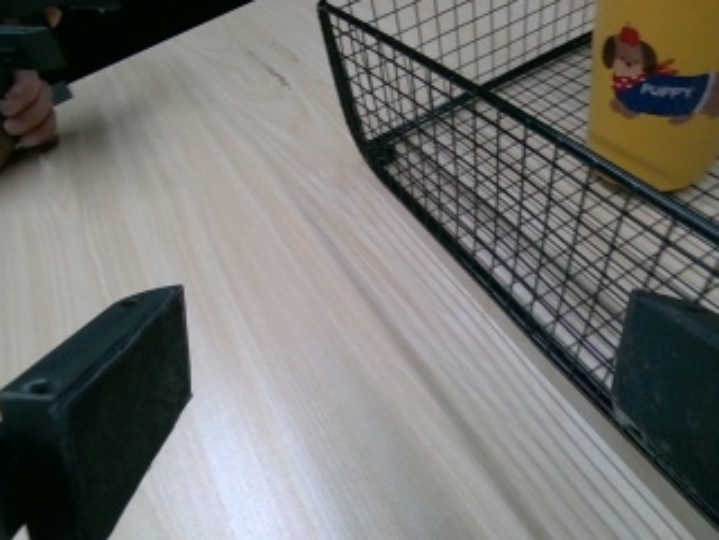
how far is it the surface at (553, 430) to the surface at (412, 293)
89 mm.

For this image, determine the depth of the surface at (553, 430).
191 mm.

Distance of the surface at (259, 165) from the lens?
337 mm.

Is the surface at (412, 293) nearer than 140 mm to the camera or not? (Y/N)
N.

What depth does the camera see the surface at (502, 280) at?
236 mm.

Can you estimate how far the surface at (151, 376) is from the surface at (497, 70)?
342 mm.

